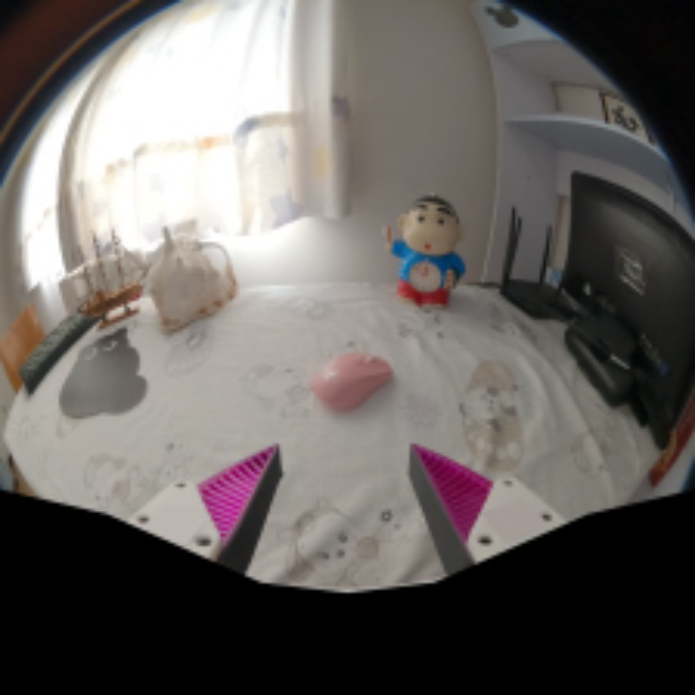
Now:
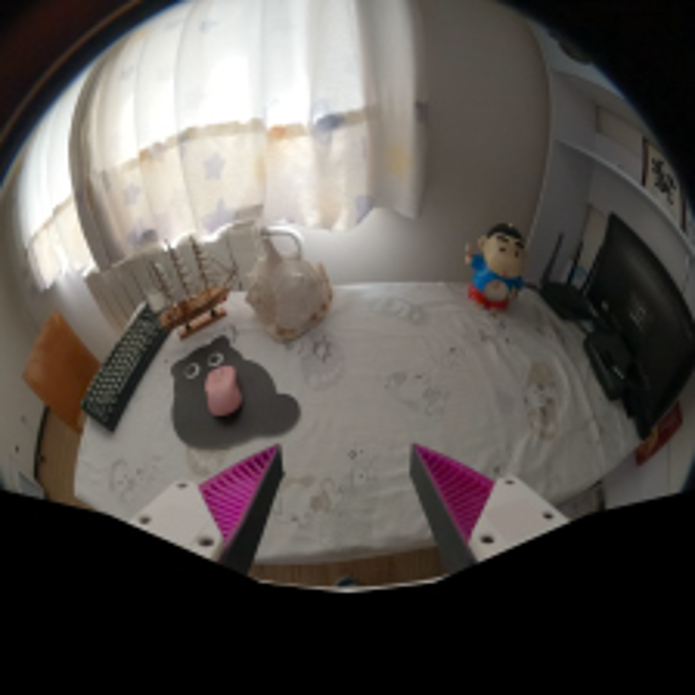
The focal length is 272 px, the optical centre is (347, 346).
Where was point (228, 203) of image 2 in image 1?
[169, 215]
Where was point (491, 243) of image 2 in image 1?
[411, 218]
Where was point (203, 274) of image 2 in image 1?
[119, 268]
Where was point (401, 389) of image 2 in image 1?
[260, 382]
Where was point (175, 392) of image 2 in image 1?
[72, 369]
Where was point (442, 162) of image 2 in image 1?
[374, 162]
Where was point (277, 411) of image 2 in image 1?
[128, 391]
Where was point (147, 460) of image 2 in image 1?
[39, 419]
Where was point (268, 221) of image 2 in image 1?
[199, 232]
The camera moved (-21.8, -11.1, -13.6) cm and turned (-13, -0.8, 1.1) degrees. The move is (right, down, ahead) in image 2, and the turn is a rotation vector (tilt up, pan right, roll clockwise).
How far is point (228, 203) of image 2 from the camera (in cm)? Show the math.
Match in image 1: (169, 215)
Lens distortion: too large to triangulate
Estimated depth ≈ 70.5 cm
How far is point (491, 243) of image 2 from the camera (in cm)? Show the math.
Match in image 1: (411, 218)
Lens distortion: too large to triangulate
Estimated depth ≈ 54.4 cm
